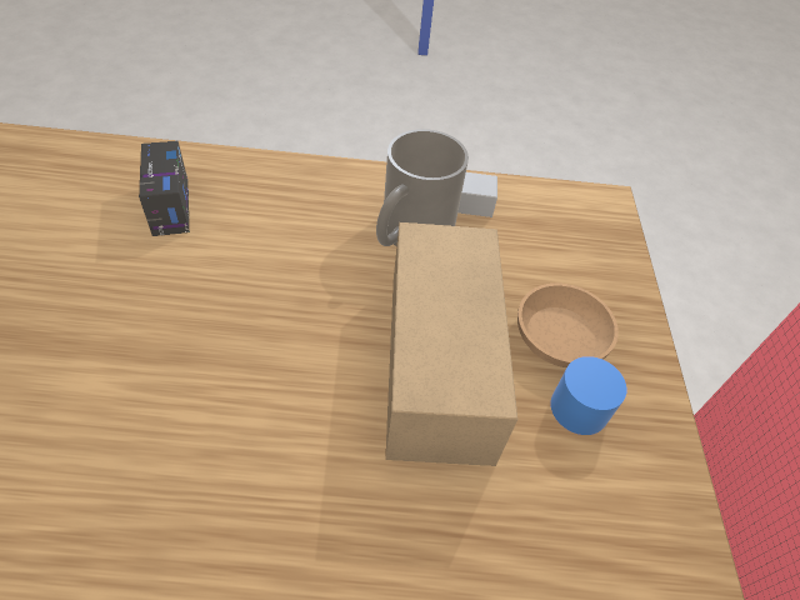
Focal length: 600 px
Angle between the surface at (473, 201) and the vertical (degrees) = 1
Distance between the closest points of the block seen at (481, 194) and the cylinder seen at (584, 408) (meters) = 0.20
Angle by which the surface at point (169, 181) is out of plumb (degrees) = 90
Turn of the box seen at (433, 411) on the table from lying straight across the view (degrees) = 88
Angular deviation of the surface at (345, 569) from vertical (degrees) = 90
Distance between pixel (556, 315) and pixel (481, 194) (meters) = 0.15
